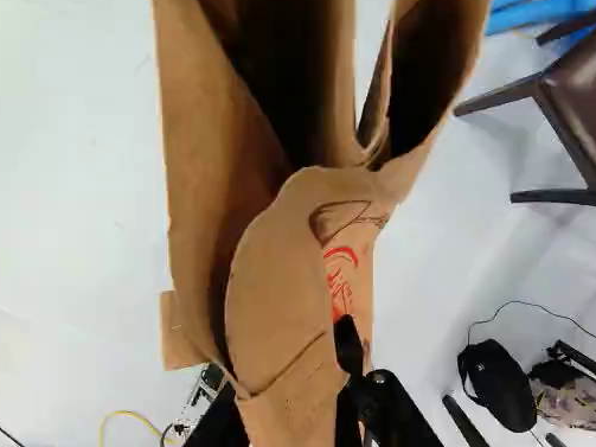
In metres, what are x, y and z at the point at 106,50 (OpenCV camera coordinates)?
(-0.628, -0.562, 1.032)

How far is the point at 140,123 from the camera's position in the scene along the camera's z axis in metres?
1.070

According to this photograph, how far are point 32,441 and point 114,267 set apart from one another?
1053mm

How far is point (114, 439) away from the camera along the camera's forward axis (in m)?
1.281

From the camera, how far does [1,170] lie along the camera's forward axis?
1.093m

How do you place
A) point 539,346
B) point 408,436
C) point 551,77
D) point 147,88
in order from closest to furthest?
point 408,436 < point 551,77 < point 147,88 < point 539,346

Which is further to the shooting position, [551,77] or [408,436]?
[551,77]

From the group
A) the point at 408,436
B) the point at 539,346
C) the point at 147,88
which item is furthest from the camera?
the point at 539,346

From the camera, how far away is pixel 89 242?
1.140 metres

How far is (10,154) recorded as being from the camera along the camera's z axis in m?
1.085

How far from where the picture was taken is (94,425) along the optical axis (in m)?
1.269

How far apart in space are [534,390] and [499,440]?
379 mm

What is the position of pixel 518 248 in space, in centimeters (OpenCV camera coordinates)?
(92.7, 10.3, 113.2)

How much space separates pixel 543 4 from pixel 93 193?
1.668 m

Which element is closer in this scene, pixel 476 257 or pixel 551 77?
pixel 551 77

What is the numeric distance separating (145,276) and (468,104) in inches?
53.06

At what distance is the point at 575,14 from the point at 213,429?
4.727ft

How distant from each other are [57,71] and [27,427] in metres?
1.569

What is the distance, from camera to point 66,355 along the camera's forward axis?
47.84 inches

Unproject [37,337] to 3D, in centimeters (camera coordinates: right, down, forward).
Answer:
(-111.4, 48.7, 120.2)

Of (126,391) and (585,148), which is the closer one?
(585,148)

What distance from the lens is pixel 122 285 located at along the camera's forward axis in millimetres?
1168

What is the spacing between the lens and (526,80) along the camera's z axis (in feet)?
2.308
